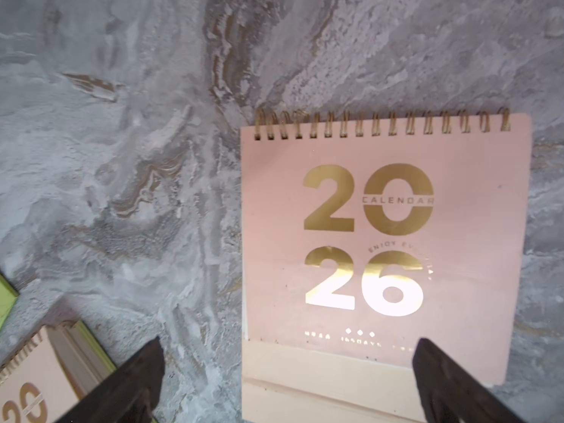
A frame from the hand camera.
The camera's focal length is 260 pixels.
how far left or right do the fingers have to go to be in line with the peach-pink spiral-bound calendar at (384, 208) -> Looks like 5.5 centimeters right.
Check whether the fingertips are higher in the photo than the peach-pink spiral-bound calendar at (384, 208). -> No.
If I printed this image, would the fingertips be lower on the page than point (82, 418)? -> No.
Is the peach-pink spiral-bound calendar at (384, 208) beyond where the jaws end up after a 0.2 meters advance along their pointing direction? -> No
